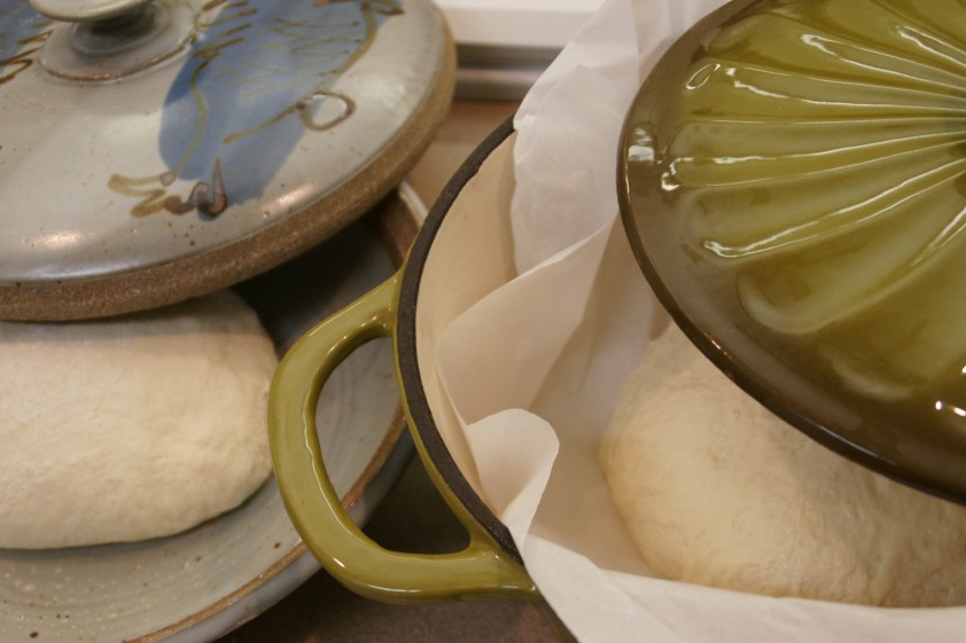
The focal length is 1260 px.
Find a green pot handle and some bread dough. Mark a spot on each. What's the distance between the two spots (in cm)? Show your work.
Green pot handle: at (322, 495), depth ≈ 44.9 cm
Bread dough: at (95, 425), depth ≈ 59.7 cm
Difference across the image ≈ 12.2 cm
Depth difference = 59.7 - 44.9 = 14.8 cm
Distance = √(difference across the image² + depth difference²) = √(12.2² + 14.8²) = 19.2 cm
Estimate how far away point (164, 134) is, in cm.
58.3
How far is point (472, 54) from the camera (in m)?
0.793
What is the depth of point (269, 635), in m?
0.597
